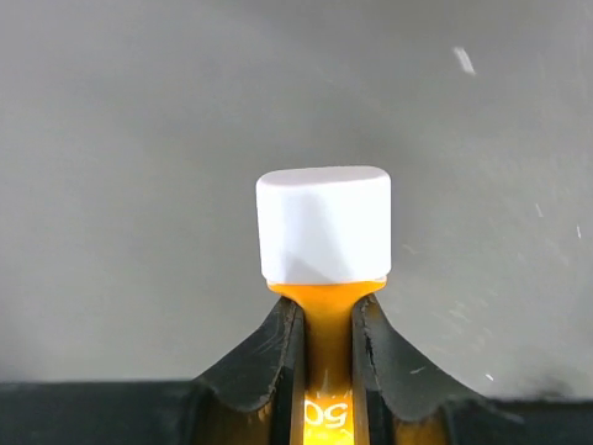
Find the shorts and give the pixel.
I'd need a view that shows the shorts, and this one doesn't.
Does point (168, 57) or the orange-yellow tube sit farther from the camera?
Point (168, 57) is further away.
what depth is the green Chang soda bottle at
I don't see a green Chang soda bottle.
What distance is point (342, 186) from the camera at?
About 120 millimetres.
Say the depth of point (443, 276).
Roughly 226 millimetres.
